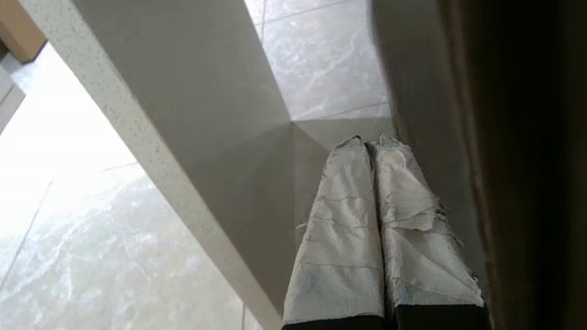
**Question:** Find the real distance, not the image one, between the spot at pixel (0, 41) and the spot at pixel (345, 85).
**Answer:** They're about 1.51 meters apart.

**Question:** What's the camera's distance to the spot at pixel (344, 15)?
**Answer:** It's roughly 1.40 meters from the lens.

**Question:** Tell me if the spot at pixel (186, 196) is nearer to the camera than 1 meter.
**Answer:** Yep

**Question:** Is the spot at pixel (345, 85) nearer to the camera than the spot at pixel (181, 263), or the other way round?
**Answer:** The spot at pixel (181, 263) is closer.

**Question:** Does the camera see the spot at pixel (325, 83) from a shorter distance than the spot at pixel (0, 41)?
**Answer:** Yep

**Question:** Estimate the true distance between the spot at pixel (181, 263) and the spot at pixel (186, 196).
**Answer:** It's about 0.47 meters.

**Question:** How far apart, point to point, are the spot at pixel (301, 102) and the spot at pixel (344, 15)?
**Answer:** The distance is about 0.35 meters.

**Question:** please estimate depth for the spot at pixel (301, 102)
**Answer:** About 1.22 meters from the camera.

